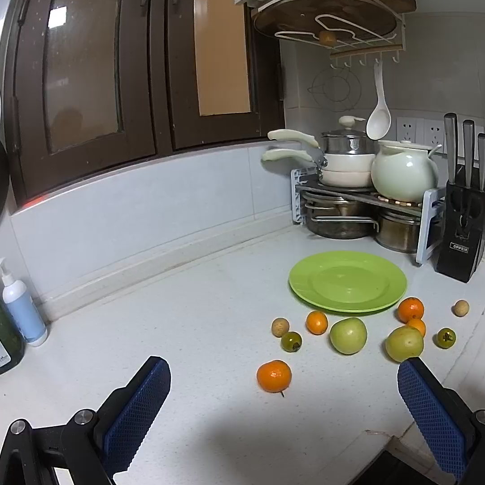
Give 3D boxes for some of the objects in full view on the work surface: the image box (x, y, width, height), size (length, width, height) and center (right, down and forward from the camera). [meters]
- orange tangerine: [257, 360, 35, 33], [0.038, 0.027, 0.034], [0.034, 0.158, 0.287] m
- green apple: [329, 317, 38, 38], [0.048, 0.029, 0.045], [0.135, 0.125, 0.321] m
- small green fruit: [280, 331, 22, 21], [0.023, 0.015, 0.023], [0.064, 0.136, 0.346] m

